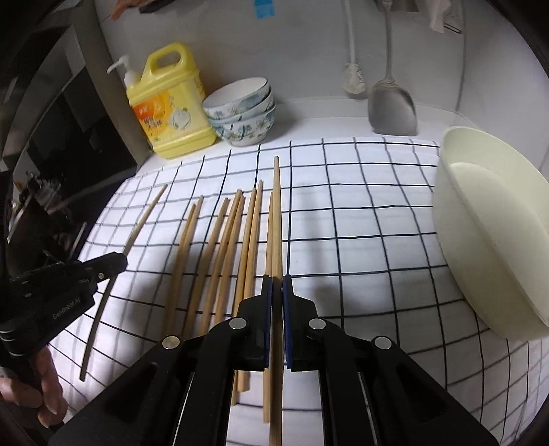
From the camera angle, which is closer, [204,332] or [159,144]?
[204,332]

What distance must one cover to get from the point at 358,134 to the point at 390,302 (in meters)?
0.289

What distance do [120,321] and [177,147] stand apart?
0.318 metres

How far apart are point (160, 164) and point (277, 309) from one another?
1.352ft

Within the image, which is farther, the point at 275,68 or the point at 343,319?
the point at 275,68

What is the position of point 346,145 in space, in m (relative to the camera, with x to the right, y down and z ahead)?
(0.101, -0.127, 0.272)

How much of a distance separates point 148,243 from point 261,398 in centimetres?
23.1

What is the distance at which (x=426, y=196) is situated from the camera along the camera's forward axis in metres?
0.214

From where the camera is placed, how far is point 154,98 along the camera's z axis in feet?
0.859

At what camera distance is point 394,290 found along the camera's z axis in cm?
16.1

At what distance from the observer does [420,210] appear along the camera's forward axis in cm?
20.3

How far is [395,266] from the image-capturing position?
0.174m

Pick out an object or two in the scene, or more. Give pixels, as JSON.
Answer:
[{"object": "cream basin", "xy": [487, 233]}]

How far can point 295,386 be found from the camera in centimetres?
13.0

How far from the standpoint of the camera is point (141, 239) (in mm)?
254

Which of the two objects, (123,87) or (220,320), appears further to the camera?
(123,87)

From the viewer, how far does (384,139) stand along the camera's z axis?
0.263m

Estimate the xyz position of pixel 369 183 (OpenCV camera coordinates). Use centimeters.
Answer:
(11.8, -6.4, 24.1)
